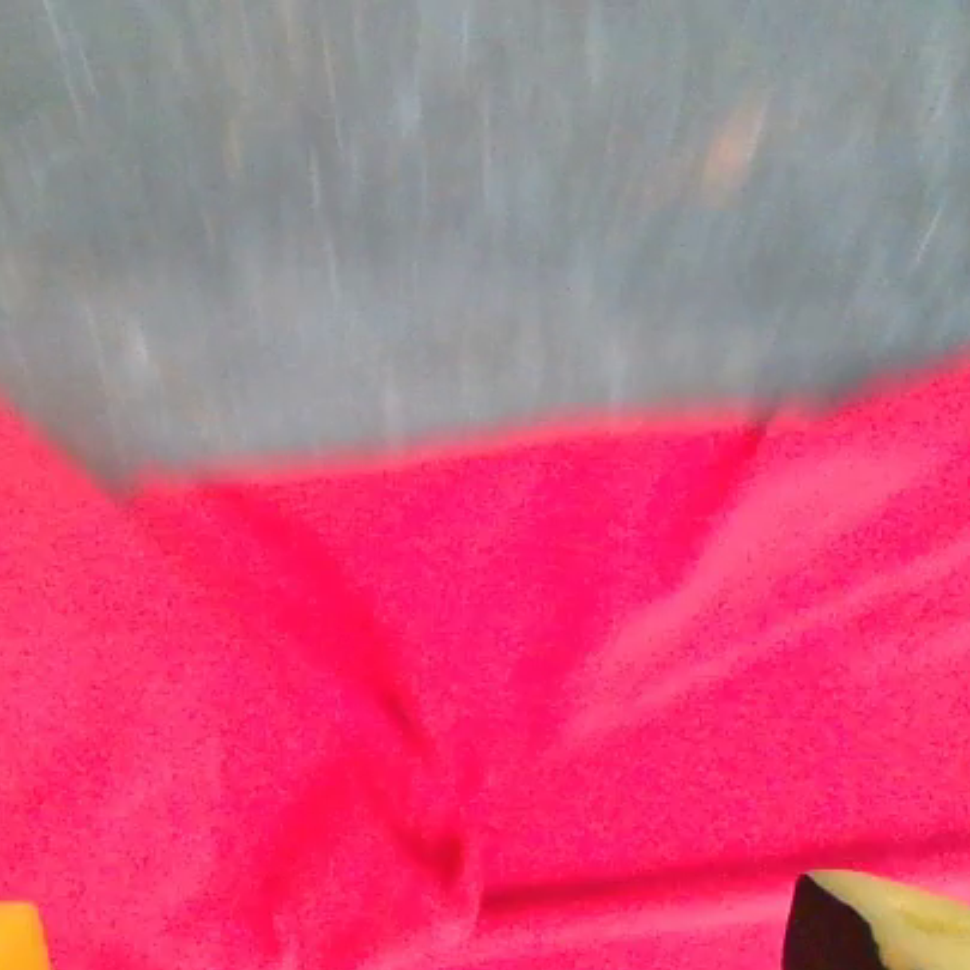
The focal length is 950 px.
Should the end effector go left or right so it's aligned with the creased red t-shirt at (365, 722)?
My answer: left.
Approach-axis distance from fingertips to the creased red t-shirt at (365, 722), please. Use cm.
Approximately 10.9cm.
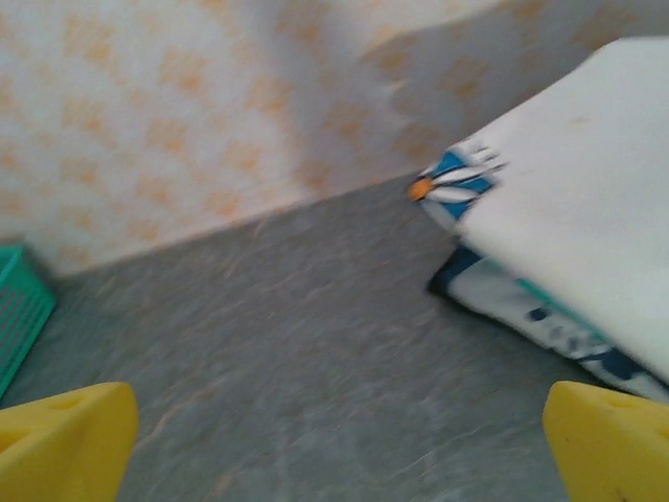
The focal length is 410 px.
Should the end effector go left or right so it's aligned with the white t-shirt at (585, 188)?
My answer: right.
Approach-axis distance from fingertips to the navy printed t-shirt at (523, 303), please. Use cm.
Approximately 18.3cm.
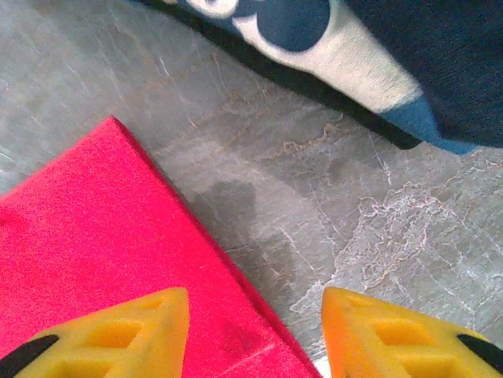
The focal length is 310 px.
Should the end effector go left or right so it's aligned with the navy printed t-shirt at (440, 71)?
My answer: right.
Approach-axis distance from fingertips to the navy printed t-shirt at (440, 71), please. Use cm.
Approximately 1.5cm.
